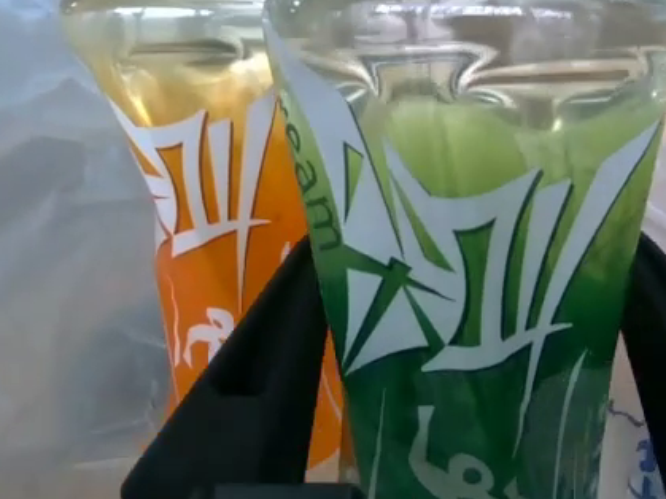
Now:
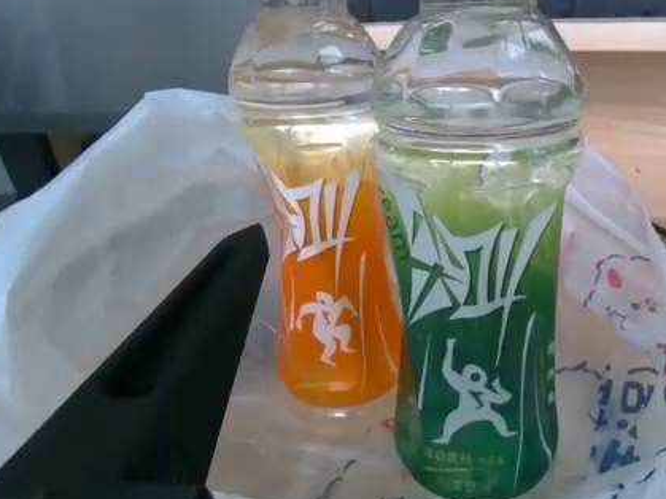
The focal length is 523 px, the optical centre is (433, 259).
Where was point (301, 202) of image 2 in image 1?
[164, 153]
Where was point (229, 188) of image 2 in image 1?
[96, 149]
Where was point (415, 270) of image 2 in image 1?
[354, 273]
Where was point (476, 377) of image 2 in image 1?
[472, 476]
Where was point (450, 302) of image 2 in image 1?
[424, 338]
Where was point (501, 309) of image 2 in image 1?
[526, 350]
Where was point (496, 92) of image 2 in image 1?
out of view
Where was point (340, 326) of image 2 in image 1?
hidden
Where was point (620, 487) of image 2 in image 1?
out of view
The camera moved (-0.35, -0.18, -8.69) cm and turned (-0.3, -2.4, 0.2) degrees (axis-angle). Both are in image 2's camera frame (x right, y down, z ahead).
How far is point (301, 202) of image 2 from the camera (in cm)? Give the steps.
Same point in image 1: (164, 153)
Lens distortion: small
With the camera's turn undone = (164, 153) rotated by (0.3, 2.4, -0.2) degrees = (191, 153)
Parallax in x = 191 - 301 = -110 px
Pixels from centre = 191 - 433 = -242 px
Depth = (focal length * move right - pixels from centre * move ahead) / parallax = (523 * (-0.35) - (-242) * (-8.69)) / (-110) = (-183.05 - 2102.98) / (-110) = -2286.03 / (-110) = 20.8 cm
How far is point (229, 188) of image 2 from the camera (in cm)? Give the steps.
Same point in image 1: (96, 149)
Lens distortion: small
With the camera's turn undone = (96, 149) rotated by (0.3, 2.4, -0.2) degrees = (125, 150)
Parallax in x = 125 - 229 = -104 px
Pixels from centre = 125 - 433 = -308 px
Depth = (focal length * move right - pixels from centre * move ahead) / parallax = (523 * (-0.35) - (-308) * (-8.69)) / (-104) = (-183.05 - 2676.52) / (-104) = -2859.57 / (-104) = 27.5 cm
